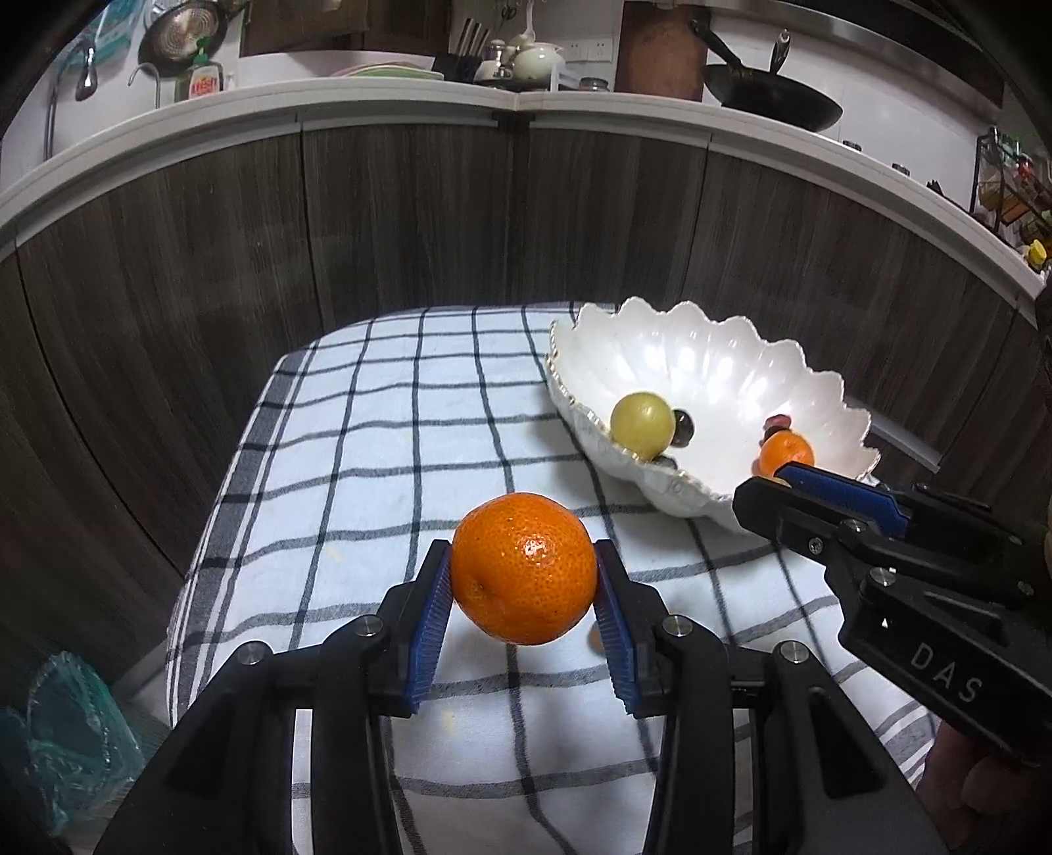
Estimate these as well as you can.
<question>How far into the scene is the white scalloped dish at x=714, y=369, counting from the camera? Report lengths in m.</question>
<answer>roughly 0.38 m</answer>
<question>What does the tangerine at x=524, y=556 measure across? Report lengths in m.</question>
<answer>roughly 0.04 m</answer>
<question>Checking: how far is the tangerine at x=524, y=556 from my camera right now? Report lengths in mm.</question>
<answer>roughly 97 mm</answer>
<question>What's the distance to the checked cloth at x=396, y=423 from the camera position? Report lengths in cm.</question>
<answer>roughly 31 cm</answer>
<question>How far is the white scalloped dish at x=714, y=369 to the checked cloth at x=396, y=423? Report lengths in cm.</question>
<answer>roughly 31 cm</answer>
